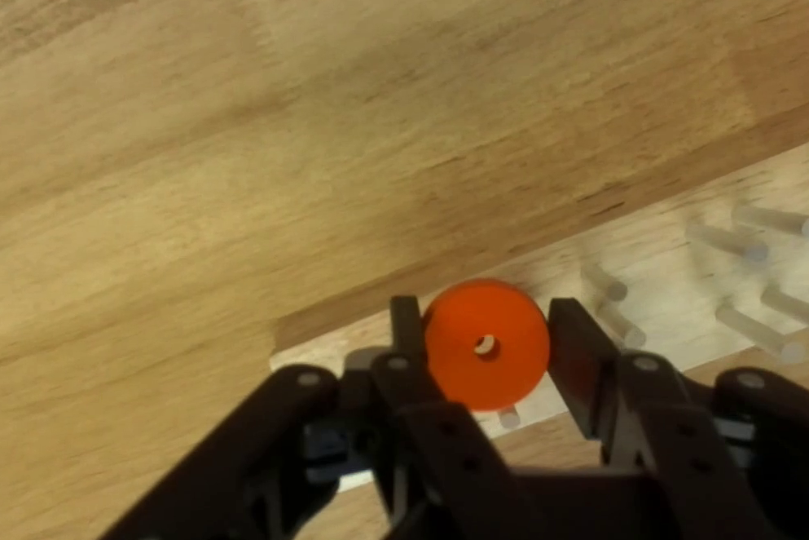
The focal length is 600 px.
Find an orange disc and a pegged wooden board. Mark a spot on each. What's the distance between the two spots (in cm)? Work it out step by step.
Orange disc: pixel (487, 337), depth ≈ 16.9 cm
Pegged wooden board: pixel (683, 276), depth ≈ 18.5 cm
Difference across the image ≈ 6.6 cm
Depth difference = 18.5 − 16.9 = 1.6 cm
Distance = √(difference across the image² + depth difference²) = √(6.6² + 1.6²) = 6.8 cm
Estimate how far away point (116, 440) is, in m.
0.22
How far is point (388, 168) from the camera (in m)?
0.20
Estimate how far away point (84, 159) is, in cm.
20.4
